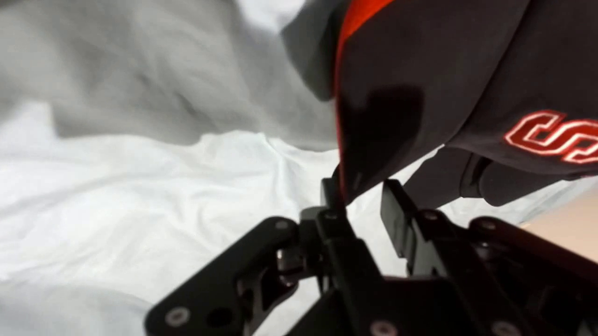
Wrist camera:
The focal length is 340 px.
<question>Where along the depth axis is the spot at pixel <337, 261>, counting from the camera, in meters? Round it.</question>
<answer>0.09</answer>
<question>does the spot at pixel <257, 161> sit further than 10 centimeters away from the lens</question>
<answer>yes</answer>
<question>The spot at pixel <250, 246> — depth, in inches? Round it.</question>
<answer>4</answer>
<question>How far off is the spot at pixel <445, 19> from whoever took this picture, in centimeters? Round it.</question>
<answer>15</answer>
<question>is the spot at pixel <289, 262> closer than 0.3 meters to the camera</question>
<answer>yes</answer>
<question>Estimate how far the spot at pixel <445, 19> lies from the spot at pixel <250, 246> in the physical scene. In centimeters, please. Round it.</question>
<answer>13</answer>
